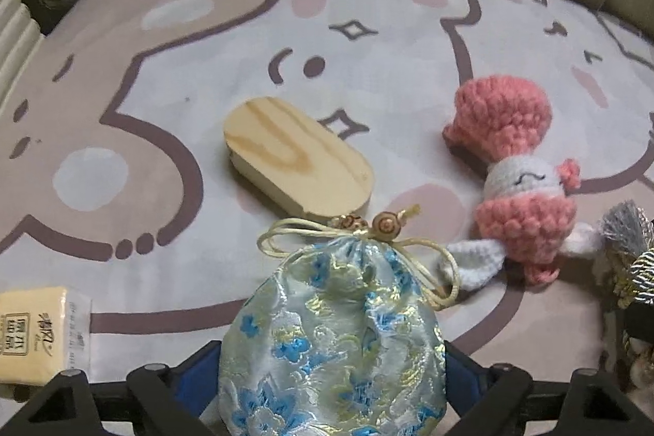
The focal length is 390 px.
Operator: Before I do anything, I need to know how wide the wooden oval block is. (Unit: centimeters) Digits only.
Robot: 4.8
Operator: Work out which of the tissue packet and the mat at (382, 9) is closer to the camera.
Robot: tissue packet
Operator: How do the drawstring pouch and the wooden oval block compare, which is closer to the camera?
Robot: drawstring pouch
